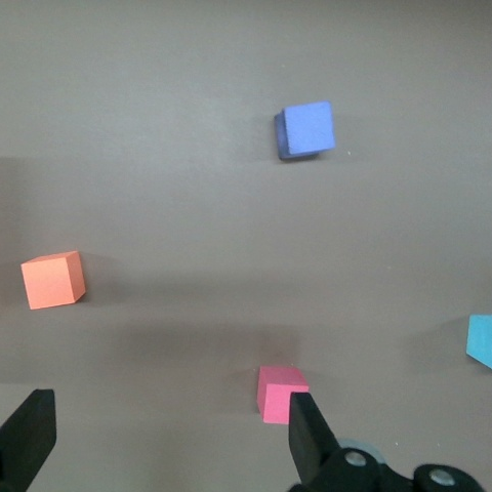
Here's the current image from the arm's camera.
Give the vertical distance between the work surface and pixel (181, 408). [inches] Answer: About 0.0 inches
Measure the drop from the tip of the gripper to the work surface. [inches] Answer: About 16.4 inches
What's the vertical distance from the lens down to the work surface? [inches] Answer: About 22.4 inches
